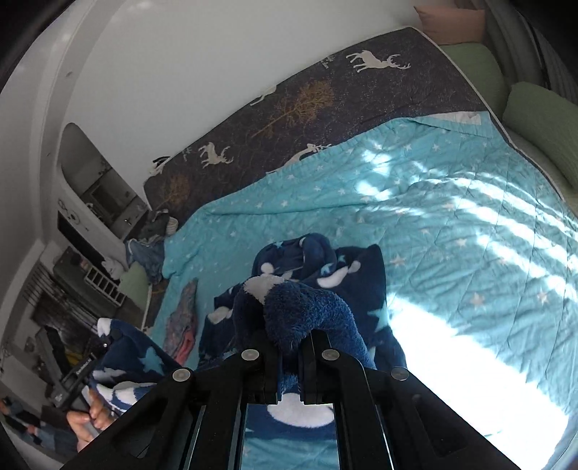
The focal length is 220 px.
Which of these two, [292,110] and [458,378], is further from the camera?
[292,110]

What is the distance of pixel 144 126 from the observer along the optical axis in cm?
105.8

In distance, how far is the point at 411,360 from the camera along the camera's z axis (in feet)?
0.762

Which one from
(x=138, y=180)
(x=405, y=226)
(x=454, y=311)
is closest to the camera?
(x=454, y=311)

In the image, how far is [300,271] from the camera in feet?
1.398

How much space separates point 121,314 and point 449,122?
4448 mm

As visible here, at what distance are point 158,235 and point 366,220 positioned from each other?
1.101 metres

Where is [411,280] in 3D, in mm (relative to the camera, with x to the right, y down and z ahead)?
(188, 41, 310)

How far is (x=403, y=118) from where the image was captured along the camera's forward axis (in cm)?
56.7

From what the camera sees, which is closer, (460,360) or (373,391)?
(373,391)

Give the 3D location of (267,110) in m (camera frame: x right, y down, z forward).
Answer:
(-0.104, -0.662, 0.878)

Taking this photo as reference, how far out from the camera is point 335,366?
7.1 cm

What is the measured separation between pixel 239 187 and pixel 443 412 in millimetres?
1011

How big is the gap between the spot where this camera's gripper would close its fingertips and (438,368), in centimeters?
22.2

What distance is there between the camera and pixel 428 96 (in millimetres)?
533

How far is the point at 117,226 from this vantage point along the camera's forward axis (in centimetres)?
249.0

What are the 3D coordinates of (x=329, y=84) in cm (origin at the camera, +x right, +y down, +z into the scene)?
(16.4, -70.7, 72.8)

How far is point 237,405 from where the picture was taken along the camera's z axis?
2.08 inches

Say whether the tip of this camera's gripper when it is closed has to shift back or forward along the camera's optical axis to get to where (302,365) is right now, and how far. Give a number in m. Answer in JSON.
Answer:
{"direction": "back", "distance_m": 0.052}

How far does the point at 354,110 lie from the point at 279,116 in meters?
0.336

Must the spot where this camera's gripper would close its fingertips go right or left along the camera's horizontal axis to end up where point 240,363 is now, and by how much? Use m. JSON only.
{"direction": "left", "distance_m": 0.019}

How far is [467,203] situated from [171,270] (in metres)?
1.198

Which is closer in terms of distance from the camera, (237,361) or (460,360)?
(237,361)

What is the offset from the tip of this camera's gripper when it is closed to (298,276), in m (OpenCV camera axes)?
(0.014, 0.005, 0.292)

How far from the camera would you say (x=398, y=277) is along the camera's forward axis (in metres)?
0.327

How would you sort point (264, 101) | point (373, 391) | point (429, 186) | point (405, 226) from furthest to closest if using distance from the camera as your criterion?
point (264, 101)
point (429, 186)
point (405, 226)
point (373, 391)

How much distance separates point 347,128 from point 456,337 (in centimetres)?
74.2
